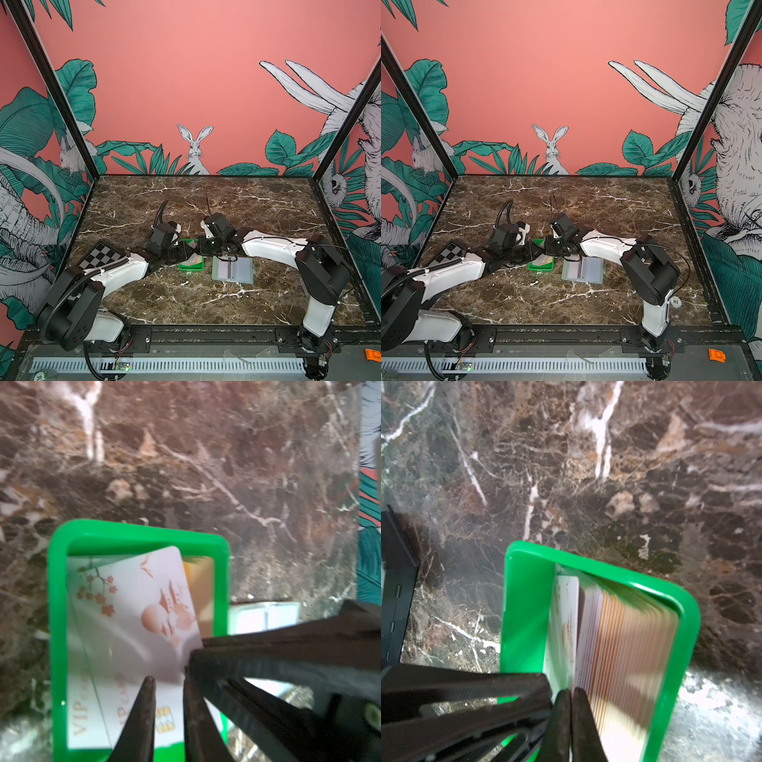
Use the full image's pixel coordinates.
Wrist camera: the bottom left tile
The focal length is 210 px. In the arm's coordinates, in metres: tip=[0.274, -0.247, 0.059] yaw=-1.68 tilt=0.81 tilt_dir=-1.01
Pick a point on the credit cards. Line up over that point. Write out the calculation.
Credit cards: pixel (83, 713)
Where the gripper would land: (159, 684)
Gap right in the picture ≈ -0.025 m
Gap up in the picture ≈ -0.015 m
Picture right, in the arm's axes = (cos(yaw), sin(yaw)) = (cos(-1.68), sin(-1.68)) = (-0.109, -0.994)
Picture up, in the arm's axes = (-sin(yaw), cos(yaw)) = (0.994, -0.109)
Move = gap right · picture right + gap up · picture up = -0.025 · (-0.109, -0.994) + (-0.015) · (0.994, -0.109) = (-0.012, 0.026) m
New position = tip + move = (0.274, -0.247) + (-0.012, 0.026) = (0.262, -0.221) m
Length of the move = √((-0.012)² + 0.026²) = 0.029 m
Lined up to begin with (within 0.02 m)? 0.029 ≥ 0.02, so no
